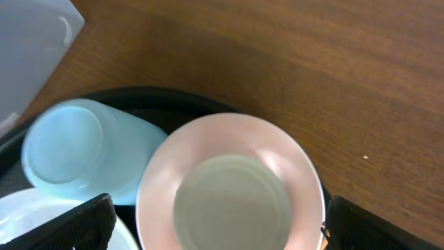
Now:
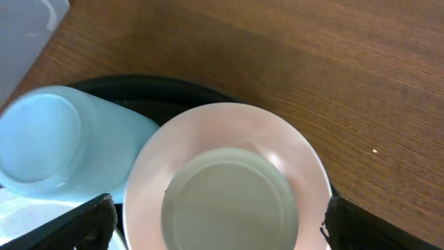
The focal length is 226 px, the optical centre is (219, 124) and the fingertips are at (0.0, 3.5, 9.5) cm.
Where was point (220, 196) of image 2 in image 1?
[224, 196]
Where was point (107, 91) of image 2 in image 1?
[118, 101]
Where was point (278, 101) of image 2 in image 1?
[277, 111]
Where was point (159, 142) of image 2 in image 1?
[168, 149]
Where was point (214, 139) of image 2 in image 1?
[217, 147]
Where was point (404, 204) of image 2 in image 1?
[392, 207]
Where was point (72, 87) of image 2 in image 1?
[93, 99]
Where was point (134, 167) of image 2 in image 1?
[145, 171]
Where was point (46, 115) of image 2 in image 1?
[71, 125]
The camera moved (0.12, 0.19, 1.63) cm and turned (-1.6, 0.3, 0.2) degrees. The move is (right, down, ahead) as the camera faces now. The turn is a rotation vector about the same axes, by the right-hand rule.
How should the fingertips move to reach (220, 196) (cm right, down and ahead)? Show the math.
Match in image 1: (224, 196)
Lens distortion: small
Without the rotation = (224, 196) rotated by (1.6, -0.3, -0.2) degrees = (223, 189)
Parallax in y = 189 - 196 = -7 px, too small to triangulate
Depth by eye ≈ 9.3 cm
Right of the camera = (x - centre x) · depth / focal length = (220 - 219) · 9.3 / 226 = 0.0 cm
Down from the camera = (y - centre y) · depth / focal length = (196 - 124) · 9.3 / 226 = 3.0 cm
Offset = (right, down, depth) - fingertips = (0.0, 3.0, 9.3) - (0.0, 3.5, 9.5) = (0.0, -0.5, -0.2) cm
Would the fingertips close on that exact spot? yes
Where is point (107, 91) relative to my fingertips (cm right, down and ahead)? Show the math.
Match in image 1: (118, 101)
Lens distortion: small
Without the rotation = (118, 101) rotated by (1.6, -0.3, -0.2) degrees = (116, 95)
Parallax in x = 116 - 107 = 9 px, too small to triangulate
Depth by eye ≈ 19.5 cm
Right of the camera = (x - centre x) · depth / focal length = (107 - 219) · 19.5 / 226 = -9.7 cm
Down from the camera = (y - centre y) · depth / focal length = (91 - 124) · 19.5 / 226 = -2.8 cm
Offset = (right, down, depth) - fingertips = (-9.7, -2.8, 19.5) - (0.0, 3.5, 9.5) = (-9.7, -6.3, 10.0) cm
Would the fingertips close on that exact spot? no
